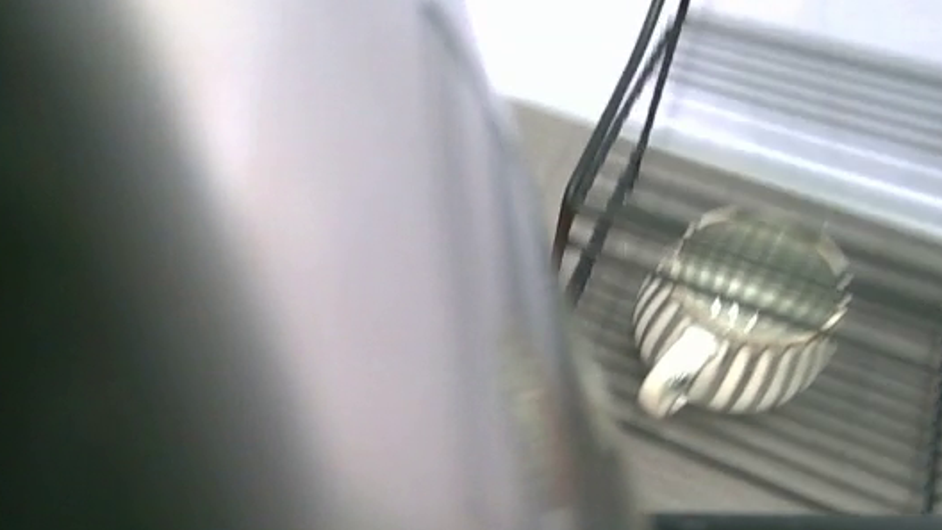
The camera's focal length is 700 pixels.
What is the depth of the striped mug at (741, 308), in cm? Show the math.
True span ≈ 10.9 cm
Edge pixels: (737, 209), (746, 410)
Span in pixels = √((746 - 737)² + (410 - 209)²) = 201 px
Depth = focal length · true span / span in pixels = 700 · 10.9 / 201 = 38.0 cm
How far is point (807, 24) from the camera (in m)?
0.444
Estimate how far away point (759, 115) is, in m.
0.499
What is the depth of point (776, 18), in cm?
45.2
